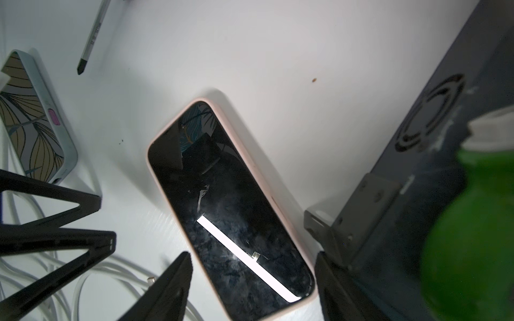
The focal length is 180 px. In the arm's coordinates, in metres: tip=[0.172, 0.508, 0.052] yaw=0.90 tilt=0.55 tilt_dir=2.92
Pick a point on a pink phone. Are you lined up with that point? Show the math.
Pink phone: pixel (230, 200)
Spot straight below the gripper: (265, 238)
Error right in the image ≈ -0.025 m
Error up in the image ≈ 0.024 m
Image right, in the arm's axes = (cos(yaw), sin(yaw)) = (cos(0.90), sin(0.90)) = (0.622, 0.783)
Image up, in the arm's axes = (-sin(yaw), cos(yaw)) = (-0.783, 0.622)
Move = error right × image right + error up × image up = -0.025 × (0.622, 0.783) + 0.024 × (-0.783, 0.622) = (-0.034, -0.005) m
New position = tip + move = (0.172, 0.508) + (-0.034, -0.005) = (0.138, 0.503) m
Distance to move = √((-0.034)² + (-0.005)²) = 0.034 m
Lined up (within 0.02 m)? 0.034 ≥ 0.02, so no
